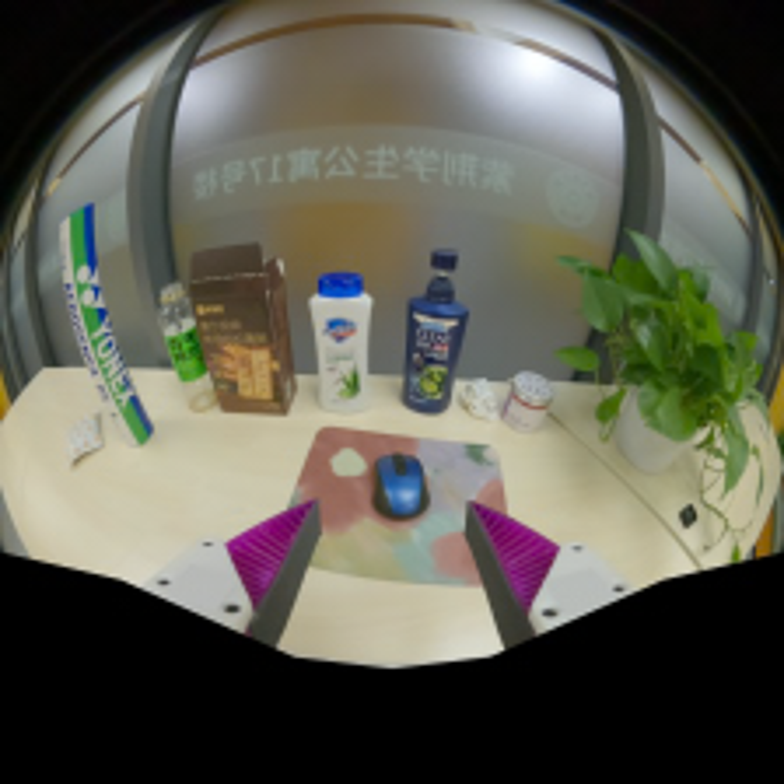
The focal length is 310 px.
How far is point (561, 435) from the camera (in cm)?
44.4
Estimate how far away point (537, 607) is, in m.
0.063
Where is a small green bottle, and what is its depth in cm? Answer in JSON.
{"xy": [180, 341], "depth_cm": 36.1}
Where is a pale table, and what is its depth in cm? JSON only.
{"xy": [141, 491], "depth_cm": 29.9}
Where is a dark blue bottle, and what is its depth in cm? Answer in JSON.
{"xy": [435, 334], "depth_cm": 38.4}
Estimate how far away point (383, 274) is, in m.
0.529
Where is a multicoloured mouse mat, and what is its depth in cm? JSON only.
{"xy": [355, 470], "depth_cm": 37.4}
